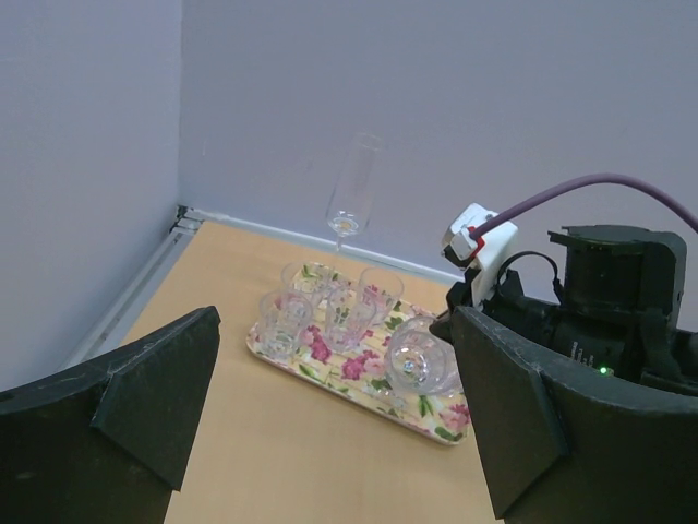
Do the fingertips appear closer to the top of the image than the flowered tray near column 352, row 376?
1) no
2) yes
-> 2
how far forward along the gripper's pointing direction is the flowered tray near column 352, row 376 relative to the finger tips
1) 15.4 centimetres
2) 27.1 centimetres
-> 1
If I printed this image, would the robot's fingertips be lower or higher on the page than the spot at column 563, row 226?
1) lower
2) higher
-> 1
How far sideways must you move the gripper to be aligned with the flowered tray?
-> 0.7 centimetres to the right
